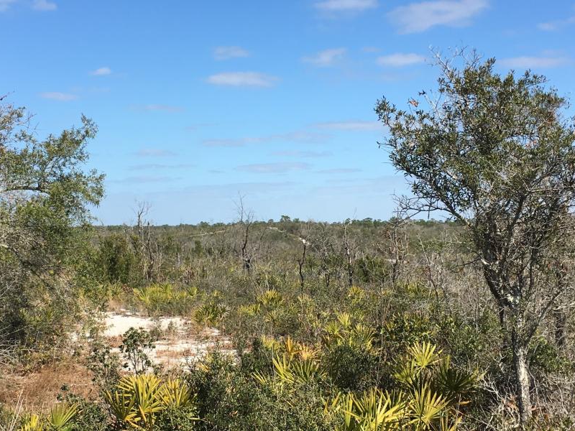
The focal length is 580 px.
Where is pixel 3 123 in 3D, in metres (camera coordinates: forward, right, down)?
(9.47, -4.80, -1.55)

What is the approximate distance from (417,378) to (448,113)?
3.47 m

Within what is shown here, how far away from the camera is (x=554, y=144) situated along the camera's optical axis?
20.8 ft

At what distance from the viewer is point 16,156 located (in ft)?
31.8

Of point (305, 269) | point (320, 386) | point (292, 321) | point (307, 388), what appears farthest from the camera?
point (305, 269)

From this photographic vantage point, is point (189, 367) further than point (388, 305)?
No

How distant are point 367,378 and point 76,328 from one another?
6.74 metres

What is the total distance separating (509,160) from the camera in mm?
6558

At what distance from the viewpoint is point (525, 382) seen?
688cm

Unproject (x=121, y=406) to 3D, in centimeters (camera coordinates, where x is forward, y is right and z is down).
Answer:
(688, -201, 231)

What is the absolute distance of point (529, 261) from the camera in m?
6.81

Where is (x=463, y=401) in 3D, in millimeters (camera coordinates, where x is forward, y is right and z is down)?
(7829, 2250, 2406)

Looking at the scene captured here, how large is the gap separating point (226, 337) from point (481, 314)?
637cm

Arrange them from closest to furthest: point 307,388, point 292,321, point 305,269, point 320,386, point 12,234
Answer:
1. point 307,388
2. point 320,386
3. point 12,234
4. point 292,321
5. point 305,269

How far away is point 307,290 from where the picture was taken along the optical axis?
17317mm

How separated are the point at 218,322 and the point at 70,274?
5008 mm

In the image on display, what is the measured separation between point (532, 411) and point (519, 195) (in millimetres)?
2702

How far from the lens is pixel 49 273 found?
10.6 metres

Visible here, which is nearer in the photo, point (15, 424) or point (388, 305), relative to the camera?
point (15, 424)

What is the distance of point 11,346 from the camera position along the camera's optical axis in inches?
417

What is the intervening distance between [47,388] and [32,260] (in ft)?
7.75

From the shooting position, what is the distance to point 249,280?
19407 millimetres

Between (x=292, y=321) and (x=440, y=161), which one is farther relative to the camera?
(x=292, y=321)
